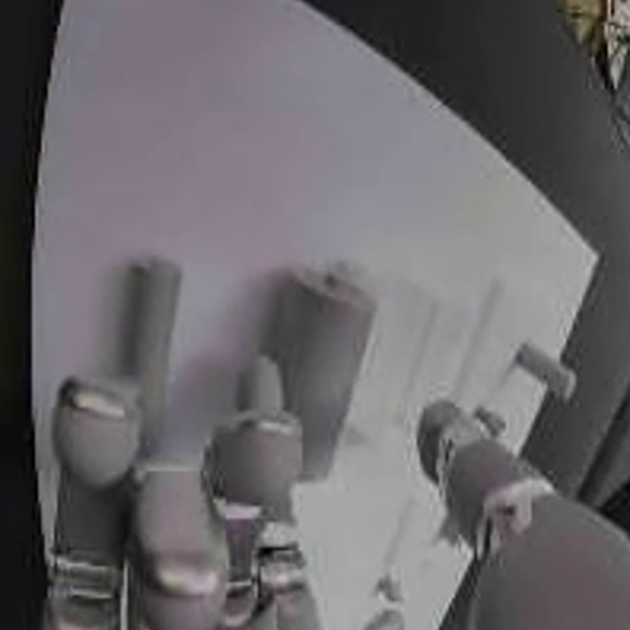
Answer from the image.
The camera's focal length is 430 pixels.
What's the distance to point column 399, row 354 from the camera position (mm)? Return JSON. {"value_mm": 204}
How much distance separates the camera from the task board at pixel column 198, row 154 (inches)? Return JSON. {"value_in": 5.0}
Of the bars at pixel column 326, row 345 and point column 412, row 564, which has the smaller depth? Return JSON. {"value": "bars at pixel column 326, row 345"}
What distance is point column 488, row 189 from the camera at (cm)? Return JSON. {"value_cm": 20.8}
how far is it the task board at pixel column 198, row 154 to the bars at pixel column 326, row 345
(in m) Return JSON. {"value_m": 0.062}
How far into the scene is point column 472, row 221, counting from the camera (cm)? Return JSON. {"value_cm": 20.8}
